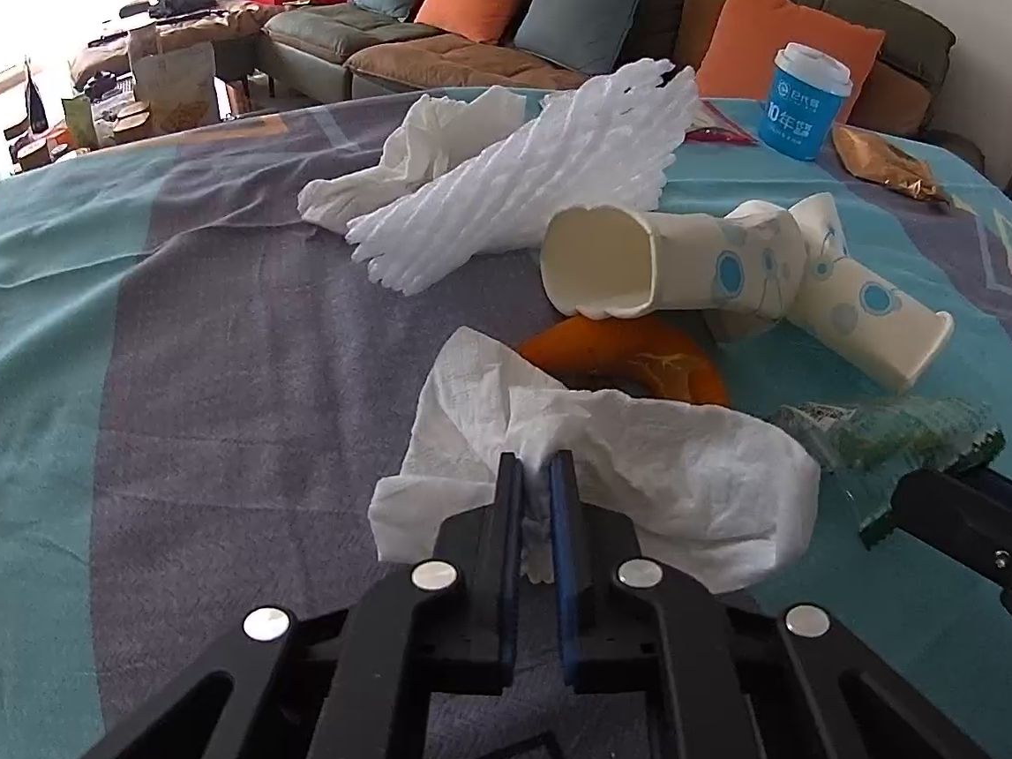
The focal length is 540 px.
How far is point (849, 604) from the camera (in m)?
0.122
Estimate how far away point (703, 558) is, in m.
0.114
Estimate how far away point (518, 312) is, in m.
0.192
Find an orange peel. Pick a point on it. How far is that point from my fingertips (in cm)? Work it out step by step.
Where the fingertips would meet: pixel (529, 471), depth: about 13.1 cm
Orange peel: pixel (642, 361), depth: about 15.0 cm
Ahead = object depth - fingertip depth = 15.0 - 13.1 = 1.9 cm
Right of the fingertips: about 3.2 cm
Down from the fingertips: about -2.6 cm
Straight-line distance = sqrt(ahead^2 + right^2 + down^2) = sqrt(1.9^2 + 3.2^2 + (-2.6)^2) = 4.5 cm
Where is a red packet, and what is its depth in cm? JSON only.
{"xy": [717, 131], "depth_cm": 34.3}
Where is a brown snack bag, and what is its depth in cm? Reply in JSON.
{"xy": [889, 167], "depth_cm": 35.4}
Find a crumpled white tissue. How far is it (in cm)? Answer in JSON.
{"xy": [642, 467], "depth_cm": 12.2}
